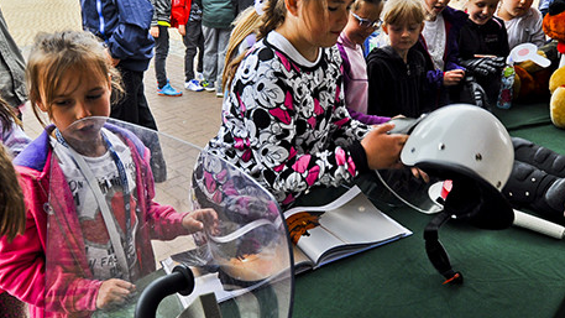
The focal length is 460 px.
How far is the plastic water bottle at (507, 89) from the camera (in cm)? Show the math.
Edge pixels: (511, 64), (502, 109)
Physical size ≈ 32.1 cm
Apparent size = √((511 - 502)² + (109 - 64)²) = 46 px
Depth = focal length × physical size / apparent size = 460 × 32.1 / 46 = 321.0 cm
